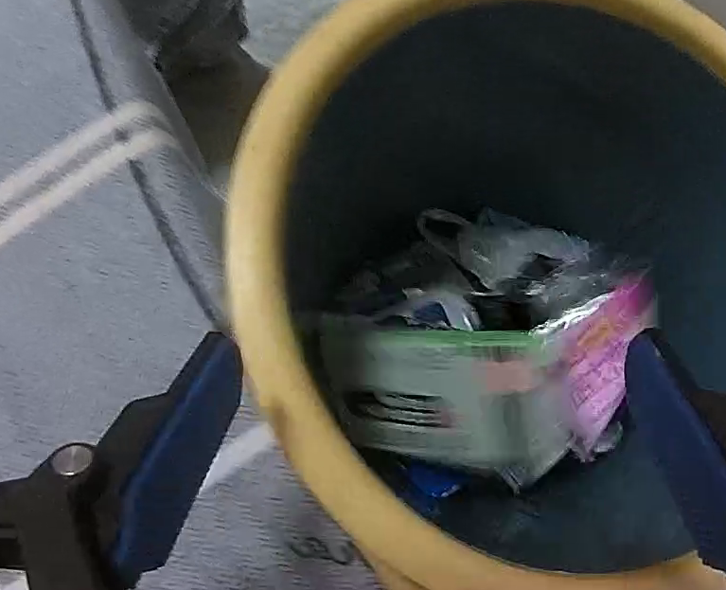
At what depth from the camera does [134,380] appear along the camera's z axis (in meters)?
0.18

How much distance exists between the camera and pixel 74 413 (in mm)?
175

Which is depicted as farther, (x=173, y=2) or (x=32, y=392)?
(x=173, y=2)

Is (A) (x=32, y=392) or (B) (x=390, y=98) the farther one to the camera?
(B) (x=390, y=98)

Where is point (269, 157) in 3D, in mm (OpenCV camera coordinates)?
(-28, -40, 169)

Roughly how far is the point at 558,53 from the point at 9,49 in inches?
9.97

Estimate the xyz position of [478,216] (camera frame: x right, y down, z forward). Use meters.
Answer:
(0.080, -0.054, 0.397)

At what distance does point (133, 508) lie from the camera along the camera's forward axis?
0.245 feet

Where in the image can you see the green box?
[432,388]

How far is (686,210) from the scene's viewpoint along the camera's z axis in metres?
0.28

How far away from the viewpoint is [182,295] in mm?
188

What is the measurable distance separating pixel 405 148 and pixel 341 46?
109 millimetres

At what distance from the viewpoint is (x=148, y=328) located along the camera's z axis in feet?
0.60

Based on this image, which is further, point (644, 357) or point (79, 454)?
point (644, 357)

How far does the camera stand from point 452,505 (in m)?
0.34

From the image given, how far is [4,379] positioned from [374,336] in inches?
6.99

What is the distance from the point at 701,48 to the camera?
211 mm

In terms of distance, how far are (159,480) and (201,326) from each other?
10.7 centimetres
